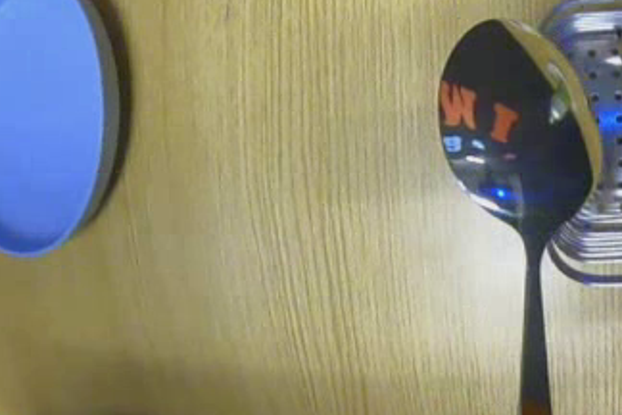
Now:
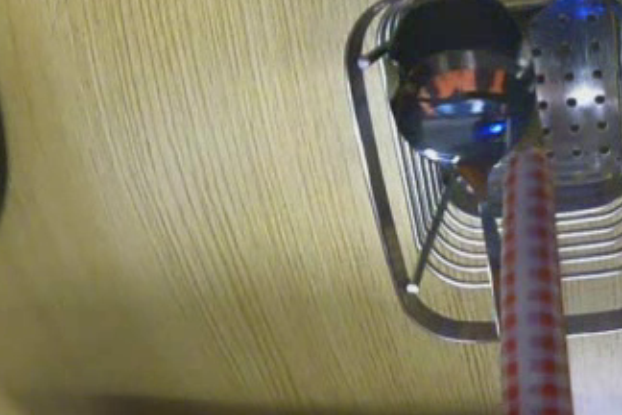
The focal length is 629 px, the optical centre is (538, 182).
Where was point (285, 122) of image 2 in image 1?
[414, 143]
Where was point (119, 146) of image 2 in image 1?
[249, 154]
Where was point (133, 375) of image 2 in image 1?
[193, 387]
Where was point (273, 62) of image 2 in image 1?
[413, 94]
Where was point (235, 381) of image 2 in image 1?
[301, 398]
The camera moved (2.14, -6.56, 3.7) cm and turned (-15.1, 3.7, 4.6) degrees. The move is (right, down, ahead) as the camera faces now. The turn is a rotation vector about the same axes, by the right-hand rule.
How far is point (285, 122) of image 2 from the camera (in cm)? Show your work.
In image 1: (414, 143)
Lens distortion: too large to triangulate
Depth ~ 25.1 cm
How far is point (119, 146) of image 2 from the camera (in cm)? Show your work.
In image 1: (249, 154)
Lens distortion: too large to triangulate
Depth ~ 26.0 cm
